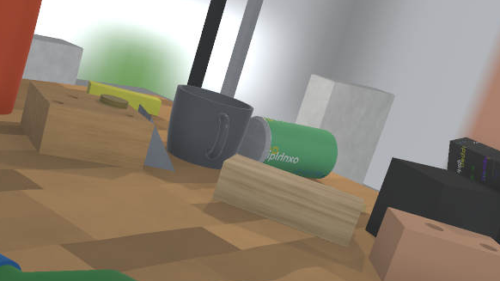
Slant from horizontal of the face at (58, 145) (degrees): 90
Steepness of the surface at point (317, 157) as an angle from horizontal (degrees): 86
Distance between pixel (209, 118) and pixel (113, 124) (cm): 13.4
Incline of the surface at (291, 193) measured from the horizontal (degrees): 90
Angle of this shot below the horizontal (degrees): 10
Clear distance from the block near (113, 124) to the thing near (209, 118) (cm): 6.0
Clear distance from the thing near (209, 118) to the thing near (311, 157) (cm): 1.3
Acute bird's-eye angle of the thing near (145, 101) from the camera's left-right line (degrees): 20
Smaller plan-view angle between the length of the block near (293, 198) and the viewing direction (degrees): 80
